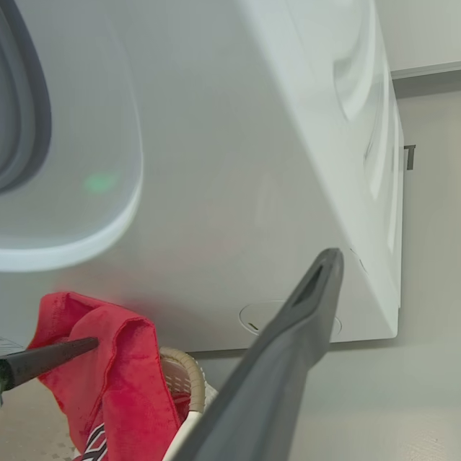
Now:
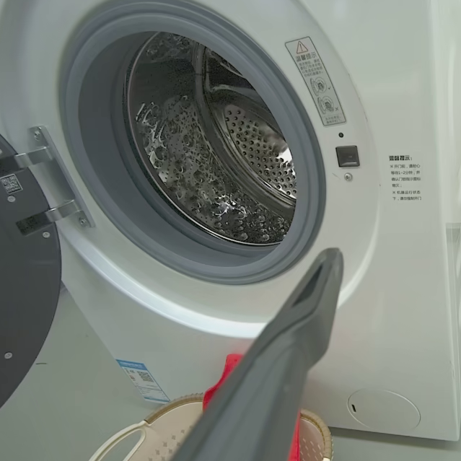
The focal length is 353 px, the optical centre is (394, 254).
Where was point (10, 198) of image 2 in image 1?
out of view
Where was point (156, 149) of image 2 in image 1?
out of view
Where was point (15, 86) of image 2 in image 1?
out of view
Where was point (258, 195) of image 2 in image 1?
hidden
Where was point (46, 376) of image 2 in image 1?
out of view
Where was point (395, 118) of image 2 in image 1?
out of view
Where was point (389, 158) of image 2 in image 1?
out of view
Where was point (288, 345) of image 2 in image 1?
on the gripper
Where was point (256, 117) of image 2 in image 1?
out of view
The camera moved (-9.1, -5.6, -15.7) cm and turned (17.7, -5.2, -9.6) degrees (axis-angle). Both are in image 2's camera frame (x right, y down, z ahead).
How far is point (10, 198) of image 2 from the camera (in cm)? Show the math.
Match in image 1: out of view, so can't triangulate
Depth: about 40.3 cm
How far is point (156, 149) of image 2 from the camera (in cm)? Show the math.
Match in image 1: out of view, so can't triangulate
Depth: about 59.8 cm
